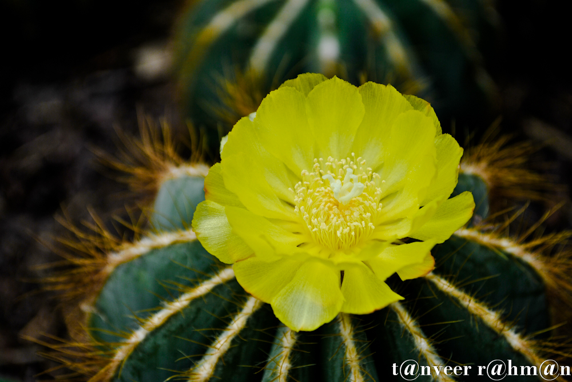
Question: How wide is the yellow bloom on cactus where the fingers would close on it in cm? Use a full sentence.
Answer: The true width of the yellow bloom on cactus is 5.2 centimeters.

Question: Can you estimate how wide the yellow petal at x=406, y=166 actually is in cm? Use a full sentence.
Answer: The real width of the yellow petal at x=406, y=166 is roughly 1.0 centimeters.

Question: The flower center — how wide is it in reality in cm? Use a full sentence.
Answer: The flower center has a width of 1.8 centimeters.

